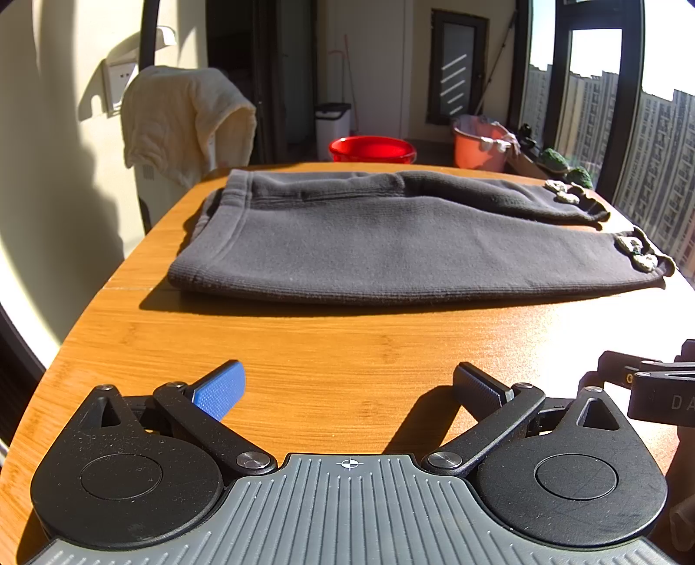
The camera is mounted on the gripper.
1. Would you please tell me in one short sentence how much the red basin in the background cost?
I'm sorry, but I can't tell its price from the photo.
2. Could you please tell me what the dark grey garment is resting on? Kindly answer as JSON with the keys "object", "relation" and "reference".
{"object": "dark grey garment", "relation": "on", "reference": "wooden table"}
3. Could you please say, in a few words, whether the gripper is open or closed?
The gripper is open.
4. From where this photo was taken, how far away is the spot at pixel (521, 249)? In metres, please.
0.241
5. Compute the depth of the bare wooden table @ (304, 348) in camera coordinates. In metres, please.
0.172
